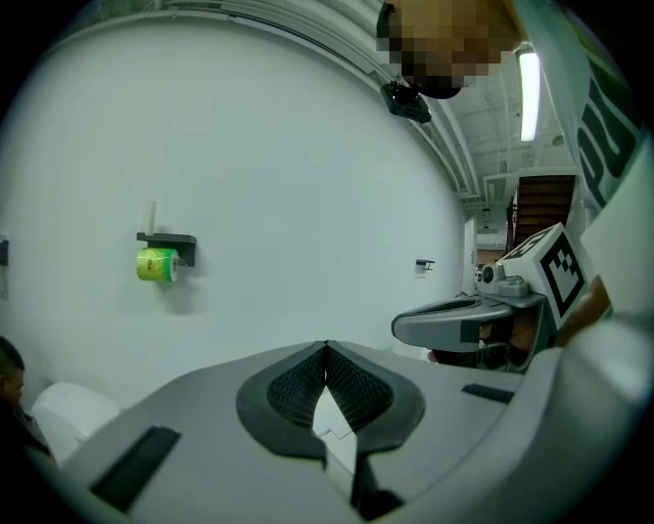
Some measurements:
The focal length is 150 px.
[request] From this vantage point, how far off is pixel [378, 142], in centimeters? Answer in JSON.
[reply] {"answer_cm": 90.9}
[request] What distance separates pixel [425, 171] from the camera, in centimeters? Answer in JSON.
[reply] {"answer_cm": 140.0}
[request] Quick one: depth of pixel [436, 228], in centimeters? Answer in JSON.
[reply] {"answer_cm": 159.5}
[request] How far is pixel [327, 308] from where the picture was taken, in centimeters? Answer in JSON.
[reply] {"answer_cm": 74.1}
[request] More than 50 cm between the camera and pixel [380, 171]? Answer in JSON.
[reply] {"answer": true}
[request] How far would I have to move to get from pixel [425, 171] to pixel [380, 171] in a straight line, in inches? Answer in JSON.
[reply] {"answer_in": 37.9}
